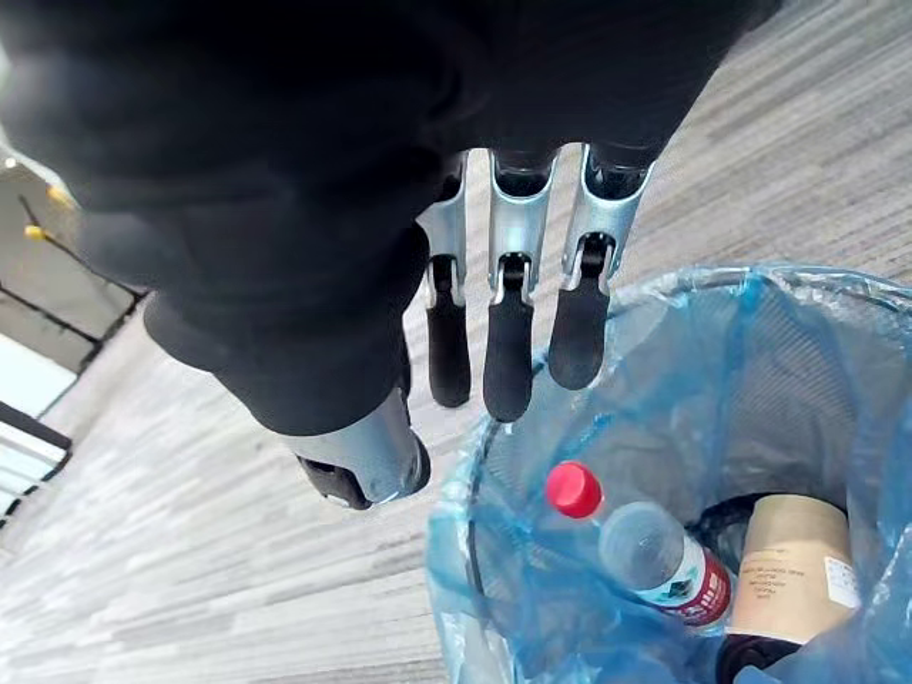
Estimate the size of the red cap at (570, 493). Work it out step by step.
Physical size ≈ 3.0 cm
Edges: (555, 509), (591, 473)
Size in the image = √((591 − 555)² + (509 − 473)²) = 51 px
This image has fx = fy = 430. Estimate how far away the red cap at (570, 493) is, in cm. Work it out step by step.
Depth = focal length × physical size ÷ size in the image = 430 × 3.0 ÷ 51 = 25.3 cm
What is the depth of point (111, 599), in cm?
105.8
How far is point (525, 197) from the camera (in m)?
0.111
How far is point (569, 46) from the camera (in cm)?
5.3
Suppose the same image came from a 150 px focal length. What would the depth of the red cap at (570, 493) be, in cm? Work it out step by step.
Depth = focal length × physical size ÷ size in the image = 150 × 3.0 ÷ 51 = 8.8 cm
